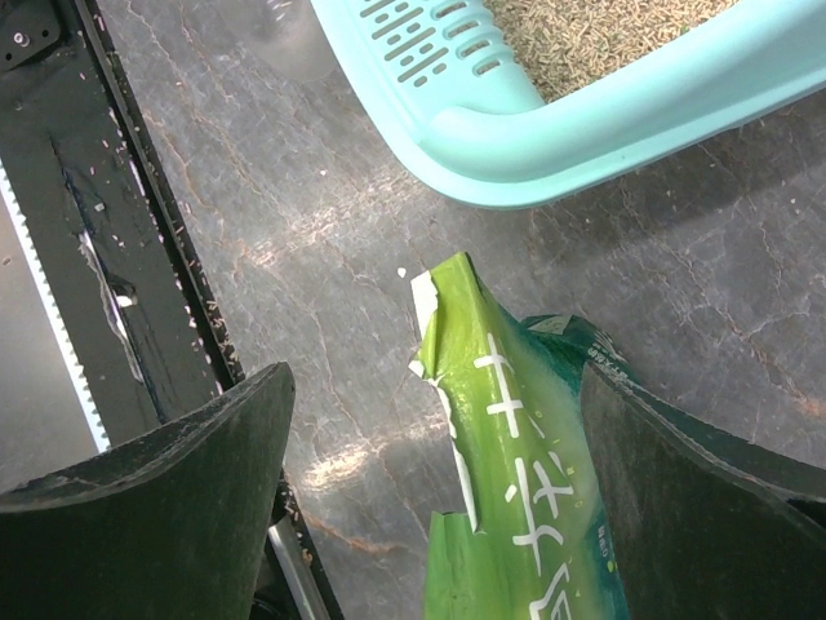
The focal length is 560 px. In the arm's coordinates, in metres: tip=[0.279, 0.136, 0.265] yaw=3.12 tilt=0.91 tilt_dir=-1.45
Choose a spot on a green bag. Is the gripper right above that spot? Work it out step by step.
Green bag: at (505, 517)
Spot straight below the gripper: (468, 358)
Error right in the image: about 0.015 m
Error up in the image: about -0.059 m
Image right, in the arm's axes = (cos(yaw), sin(yaw)) = (cos(3.12), sin(3.12)) = (-1.000, 0.022)
Image up, in the arm's axes = (-sin(yaw), cos(yaw)) = (-0.022, -1.000)
Move = error right * image right + error up * image up = 0.015 * (-1.000, 0.022) + (-0.059) * (-0.022, -1.000) = (-0.014, 0.059) m
Goal = tip + move = (0.279, 0.136) + (-0.014, 0.059) = (0.265, 0.195) m
Distance to move = sqrt((-0.014)^2 + 0.059^2) = 0.061 m
Lined up (within 0.02 m)? 0.061 >= 0.02, so no
